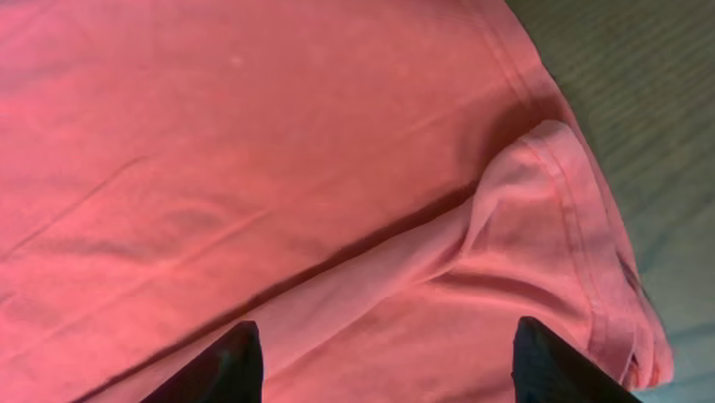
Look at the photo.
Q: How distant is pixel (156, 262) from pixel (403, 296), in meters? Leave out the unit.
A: 0.14
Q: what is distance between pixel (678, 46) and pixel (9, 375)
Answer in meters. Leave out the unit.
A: 0.43
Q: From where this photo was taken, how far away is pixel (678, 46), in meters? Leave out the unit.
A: 0.21
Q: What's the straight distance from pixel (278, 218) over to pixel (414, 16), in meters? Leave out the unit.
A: 0.13
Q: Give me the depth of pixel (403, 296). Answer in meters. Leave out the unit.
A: 0.25
